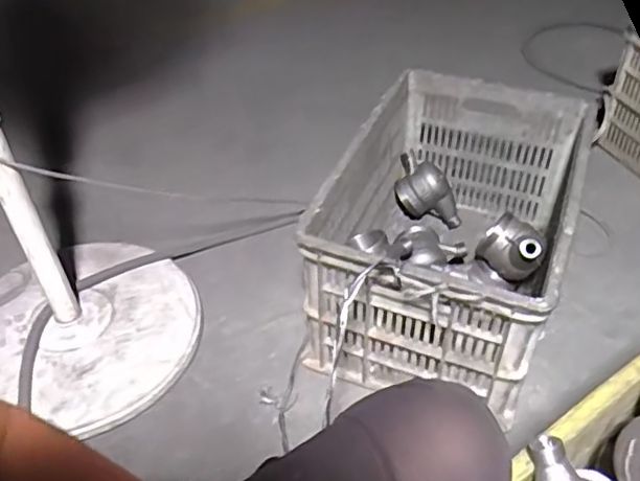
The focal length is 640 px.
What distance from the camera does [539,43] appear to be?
1.586 metres

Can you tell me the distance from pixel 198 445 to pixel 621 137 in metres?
0.961

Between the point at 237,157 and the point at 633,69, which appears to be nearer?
the point at 633,69

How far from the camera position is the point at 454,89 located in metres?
1.044

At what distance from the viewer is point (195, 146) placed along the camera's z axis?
1354 mm

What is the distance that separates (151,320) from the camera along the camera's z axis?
0.976 m

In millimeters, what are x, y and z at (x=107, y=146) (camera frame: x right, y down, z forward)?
(-458, -202, 1378)

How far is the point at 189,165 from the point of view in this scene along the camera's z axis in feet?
4.328

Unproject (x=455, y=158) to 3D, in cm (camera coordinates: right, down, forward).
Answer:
(23.5, -14.3, 111.1)

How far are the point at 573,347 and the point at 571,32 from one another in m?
0.915

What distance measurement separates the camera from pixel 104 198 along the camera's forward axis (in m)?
1.202

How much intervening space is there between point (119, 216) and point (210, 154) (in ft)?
0.805

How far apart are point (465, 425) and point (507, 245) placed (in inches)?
20.44

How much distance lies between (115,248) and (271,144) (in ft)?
1.386

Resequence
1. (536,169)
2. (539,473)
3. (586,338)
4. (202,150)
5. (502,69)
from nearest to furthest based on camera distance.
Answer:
(539,473)
(586,338)
(536,169)
(202,150)
(502,69)

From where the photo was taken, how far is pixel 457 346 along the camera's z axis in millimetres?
791

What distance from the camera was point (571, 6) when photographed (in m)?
1.734

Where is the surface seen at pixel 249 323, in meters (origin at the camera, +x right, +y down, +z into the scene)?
(-0.112, 0.132, 1.020)

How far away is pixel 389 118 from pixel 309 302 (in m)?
0.329

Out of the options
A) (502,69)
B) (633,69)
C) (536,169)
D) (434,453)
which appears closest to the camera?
(434,453)

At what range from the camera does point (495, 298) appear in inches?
27.45

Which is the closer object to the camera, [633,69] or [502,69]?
[633,69]

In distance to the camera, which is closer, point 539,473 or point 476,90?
point 539,473
